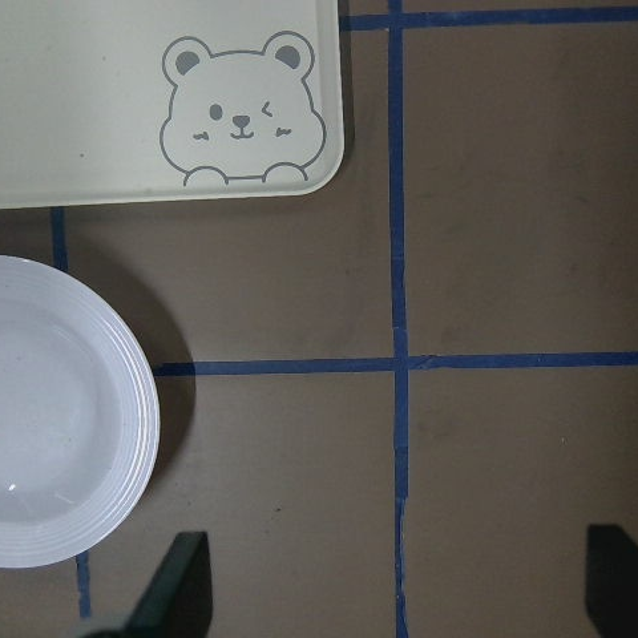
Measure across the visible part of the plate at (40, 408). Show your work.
Real size ≈ 21.6 cm
Edges: (39, 265), (39, 564)
Apparent size = 564 − 265 = 299 px
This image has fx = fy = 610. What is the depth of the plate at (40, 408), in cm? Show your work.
Depth = focal length × real size / apparent size = 610 × 21.6 / 299 = 44.1 cm
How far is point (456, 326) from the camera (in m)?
0.44
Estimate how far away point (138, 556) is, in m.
0.47
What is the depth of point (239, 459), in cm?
45.8
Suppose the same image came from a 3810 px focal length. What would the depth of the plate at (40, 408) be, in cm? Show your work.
Depth = focal length × real size / apparent size = 3810 × 21.6 / 299 = 275.2 cm
